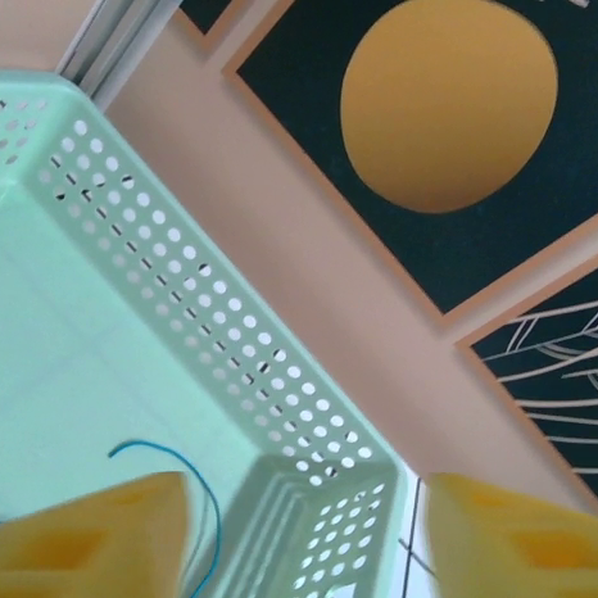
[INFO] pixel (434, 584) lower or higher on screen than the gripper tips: lower
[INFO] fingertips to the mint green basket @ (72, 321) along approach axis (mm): 206
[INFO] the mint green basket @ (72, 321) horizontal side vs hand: left
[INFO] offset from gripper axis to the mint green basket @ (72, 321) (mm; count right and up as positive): -142, -72
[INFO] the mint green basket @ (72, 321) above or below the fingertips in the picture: above
